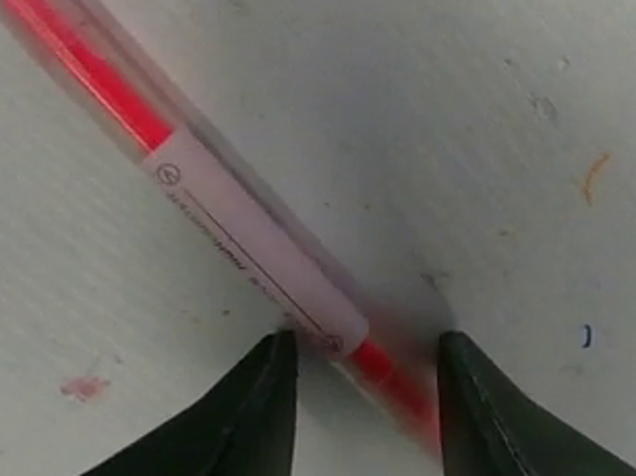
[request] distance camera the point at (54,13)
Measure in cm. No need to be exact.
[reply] ~12 cm.
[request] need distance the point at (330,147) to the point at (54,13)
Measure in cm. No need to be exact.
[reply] ~5 cm.
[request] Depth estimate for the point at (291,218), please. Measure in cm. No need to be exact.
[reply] ~14 cm.
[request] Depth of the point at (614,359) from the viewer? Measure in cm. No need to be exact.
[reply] ~15 cm.
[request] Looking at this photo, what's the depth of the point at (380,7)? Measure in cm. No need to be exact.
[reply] ~12 cm.
